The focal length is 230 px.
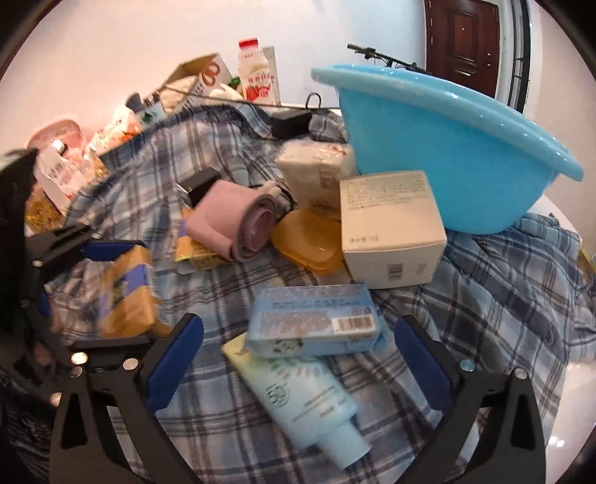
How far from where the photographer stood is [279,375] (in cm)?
11.9

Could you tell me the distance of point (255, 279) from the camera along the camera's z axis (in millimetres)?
182

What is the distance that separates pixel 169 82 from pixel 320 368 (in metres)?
0.65

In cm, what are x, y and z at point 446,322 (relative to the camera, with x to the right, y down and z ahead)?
(10.9, 5.3, 13.5)

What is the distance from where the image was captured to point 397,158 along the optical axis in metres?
0.14

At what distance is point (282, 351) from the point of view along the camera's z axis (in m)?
0.12

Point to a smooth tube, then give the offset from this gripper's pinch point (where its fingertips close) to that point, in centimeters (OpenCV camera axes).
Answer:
[301,398], offset (0.1, 4.5, -2.3)

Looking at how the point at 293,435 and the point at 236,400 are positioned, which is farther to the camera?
the point at 236,400

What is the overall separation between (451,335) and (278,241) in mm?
153

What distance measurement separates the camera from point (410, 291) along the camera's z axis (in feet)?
0.47

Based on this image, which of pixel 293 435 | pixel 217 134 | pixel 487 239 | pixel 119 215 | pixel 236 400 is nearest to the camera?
pixel 293 435

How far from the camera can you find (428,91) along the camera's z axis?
7.7 cm

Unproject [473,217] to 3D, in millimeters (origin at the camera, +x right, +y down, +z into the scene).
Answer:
(143, -26, 144)

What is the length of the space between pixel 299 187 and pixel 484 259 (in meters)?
0.17

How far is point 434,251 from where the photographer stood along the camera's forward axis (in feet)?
0.35

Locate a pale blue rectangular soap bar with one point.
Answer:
(314, 324)

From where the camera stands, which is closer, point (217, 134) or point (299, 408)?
point (299, 408)

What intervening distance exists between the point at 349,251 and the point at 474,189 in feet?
0.34

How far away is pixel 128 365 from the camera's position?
61 mm
